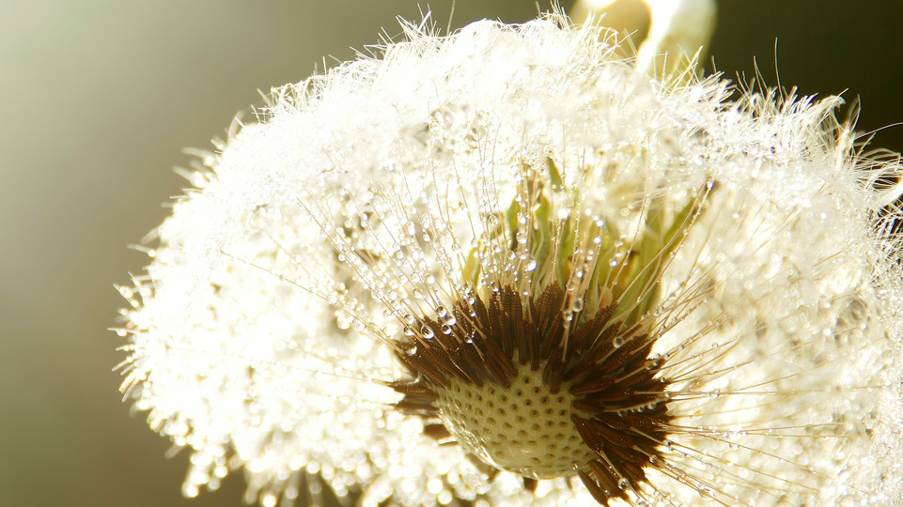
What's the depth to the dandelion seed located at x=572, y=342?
~1.7in

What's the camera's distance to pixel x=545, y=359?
~1.7in

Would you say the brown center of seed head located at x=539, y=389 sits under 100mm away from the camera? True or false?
true

